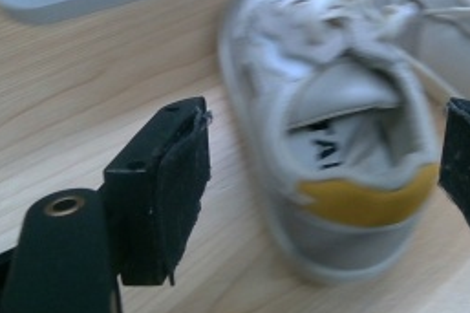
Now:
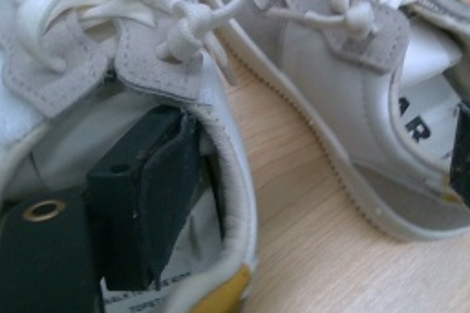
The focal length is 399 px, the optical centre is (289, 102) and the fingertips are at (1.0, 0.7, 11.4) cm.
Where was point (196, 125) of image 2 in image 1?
[391, 82]
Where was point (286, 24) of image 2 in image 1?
[423, 25]
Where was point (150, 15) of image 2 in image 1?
[363, 16]
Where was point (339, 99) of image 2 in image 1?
out of view
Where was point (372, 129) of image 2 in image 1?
out of view
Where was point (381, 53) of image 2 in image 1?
out of view
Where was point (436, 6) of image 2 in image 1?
out of view
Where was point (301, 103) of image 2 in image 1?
[435, 81]
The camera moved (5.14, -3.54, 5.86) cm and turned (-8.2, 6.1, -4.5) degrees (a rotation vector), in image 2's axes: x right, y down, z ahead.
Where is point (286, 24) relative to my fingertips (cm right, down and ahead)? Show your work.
In image 1: (423, 25)
Lens distortion: small
Without the rotation = (423, 25) rotated by (8.2, -6.1, 4.5) degrees = (389, -24)
Parallax in x = 389 - 286 = 103 px
Pixels from centre = 389 - 289 = 100 px
Depth = (focal length × move right - pixels from centre × move ahead) / parallax = (399 × 5.14 - 100 × 5.86) / 103 = (2050.86 - 586) / 103 = 1464.86 / 103 = 14.2 cm
Right of the camera = (x - centre x) × depth / focal length = (286 - 289) × 14.2 / 399 = -0.1 cm
Down from the camera = (y - centre y) × depth / focal length = (24 - 102) × 14.2 / 399 = -2.8 cm
From the fingertips = (right, down, depth) - fingertips = (-0.1, -2.8, 14.2) - (1.0, 0.7, 11.4) = (-1.1, -3.5, 2.8) cm
Between the fingers? no
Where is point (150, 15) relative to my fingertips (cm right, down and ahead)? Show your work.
In image 1: (363, 16)
Lens distortion: small
Without the rotation = (363, 16) rotated by (8.2, -6.1, 4.5) degrees = (331, -40)
Parallax in x = 331 - 150 = 181 px
Pixels from centre = 331 - 289 = 42 px
Depth = (focal length × move right - pixels from centre × move ahead) / parallax = (399 × 5.14 - 42 × 5.86) / 181 = (2050.86 - 246.12) / 181 = 1804.74 / 181 = 10.0 cm
Right of the camera = (x - centre x) × depth / focal length = (150 - 289) × 10.0 / 399 = -3.5 cm
Down from the camera = (y - centre y) × depth / focal length = (15 - 102) × 10.0 / 399 = -2.2 cm
From the fingertips = (right, down, depth) - fingertips = (-3.5, -2.2, 10.0) - (1.0, 0.7, 11.4) = (-4.5, -2.9, -1.4) cm
Between the fingers? no
